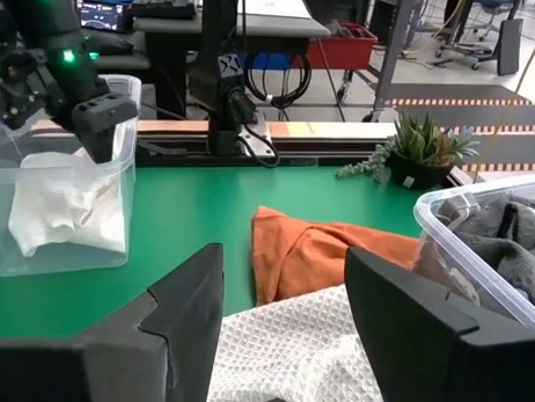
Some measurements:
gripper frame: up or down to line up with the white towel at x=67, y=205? Move down.
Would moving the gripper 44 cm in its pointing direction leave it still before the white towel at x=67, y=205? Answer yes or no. no
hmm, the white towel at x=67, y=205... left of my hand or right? That's left.
